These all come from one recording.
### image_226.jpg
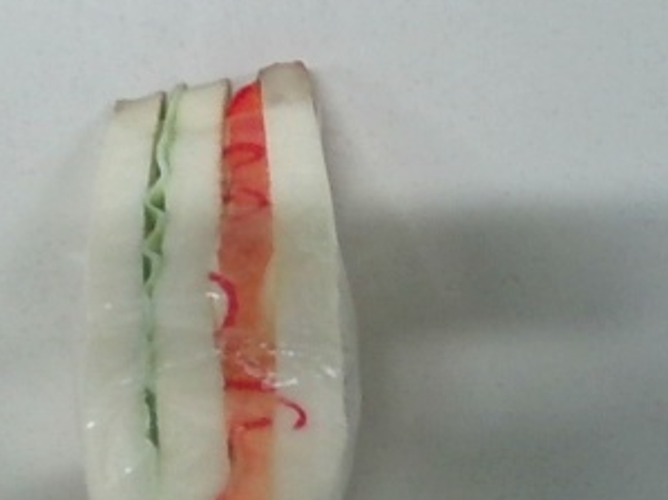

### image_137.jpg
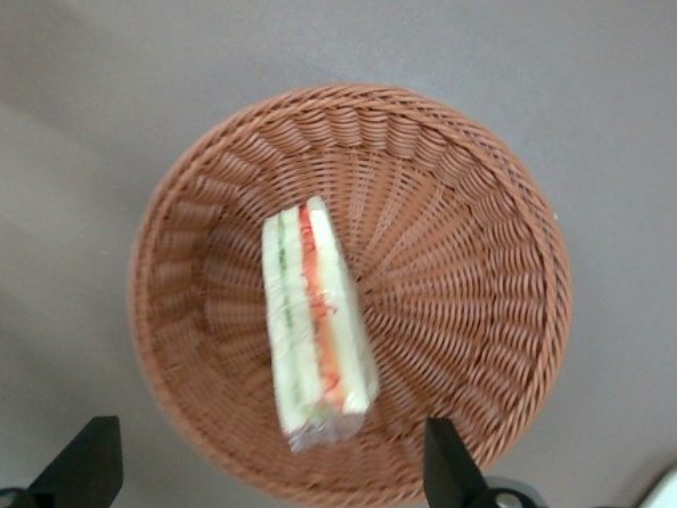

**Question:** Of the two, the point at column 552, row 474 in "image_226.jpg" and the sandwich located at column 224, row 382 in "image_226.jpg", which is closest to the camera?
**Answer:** the sandwich located at column 224, row 382 in "image_226.jpg"

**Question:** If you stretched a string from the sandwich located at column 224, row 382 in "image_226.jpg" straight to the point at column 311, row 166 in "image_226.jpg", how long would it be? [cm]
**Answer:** 4 centimeters

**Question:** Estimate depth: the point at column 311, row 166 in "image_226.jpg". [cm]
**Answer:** 16 centimeters

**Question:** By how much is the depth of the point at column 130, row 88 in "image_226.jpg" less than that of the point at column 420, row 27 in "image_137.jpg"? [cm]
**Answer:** 17 centimeters

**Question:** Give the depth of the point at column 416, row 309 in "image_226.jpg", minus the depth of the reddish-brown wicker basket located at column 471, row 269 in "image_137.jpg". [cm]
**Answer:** -17 centimeters

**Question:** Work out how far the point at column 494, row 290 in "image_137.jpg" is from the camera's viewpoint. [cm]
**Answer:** 38 centimeters

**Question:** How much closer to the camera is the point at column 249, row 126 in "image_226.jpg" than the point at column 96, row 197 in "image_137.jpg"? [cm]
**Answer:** 23 centimeters

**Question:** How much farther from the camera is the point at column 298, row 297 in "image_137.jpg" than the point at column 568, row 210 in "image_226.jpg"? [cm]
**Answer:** 10 centimeters

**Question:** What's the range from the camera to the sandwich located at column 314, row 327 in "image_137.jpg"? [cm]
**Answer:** 30 centimeters

